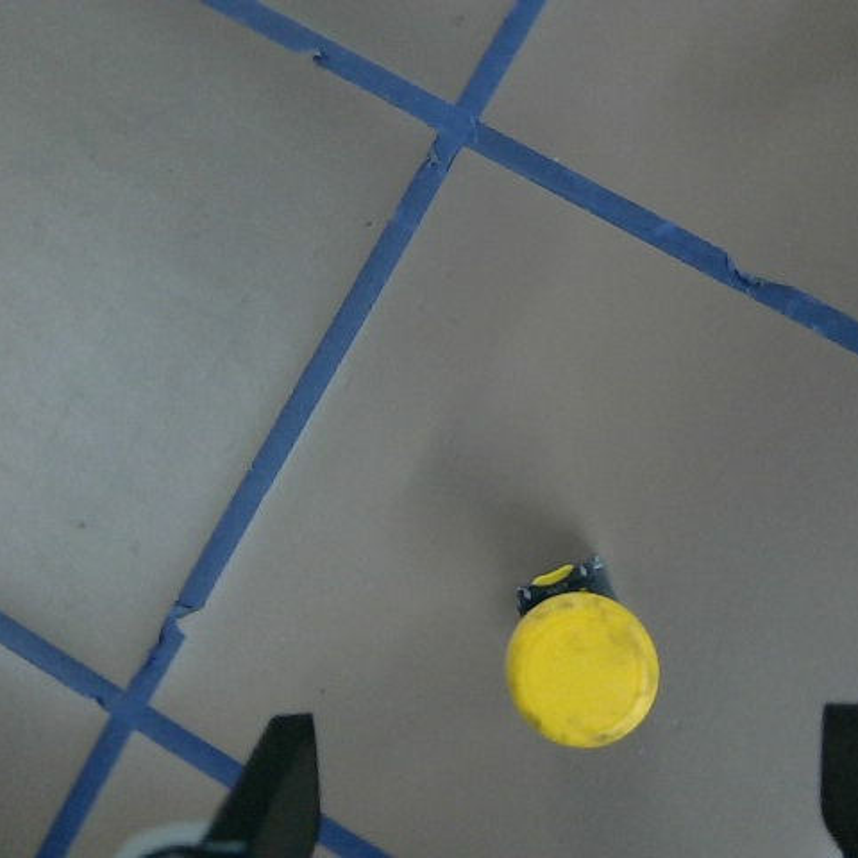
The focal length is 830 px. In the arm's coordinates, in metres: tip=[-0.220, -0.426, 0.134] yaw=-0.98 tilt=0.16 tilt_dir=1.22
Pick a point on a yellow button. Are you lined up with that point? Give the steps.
Yellow button: pixel (580, 653)
Spot straight below the gripper: (570, 659)
Offset right in the image ≈ 0.003 m
Offset up in the image ≈ 0.002 m
Image right, in the arm's axes = (cos(yaw), sin(yaw)) = (cos(-0.98), sin(-0.98)) = (0.557, -0.830)
Image up, in the arm's axes = (-sin(yaw), cos(yaw)) = (0.830, 0.557)
Move = offset right × image right + offset up × image up = 0.003 × (0.557, -0.830) + 0.002 × (0.830, 0.557) = (0.003, -0.001) m
New position = tip + move = (-0.220, -0.426) + (0.003, -0.001) = (-0.217, -0.427) m
Distance to move = √(0.003² + (-0.001)²) = 0.003 m
Lined up (within 0.02 m)? 0.003 < 0.02, so yes
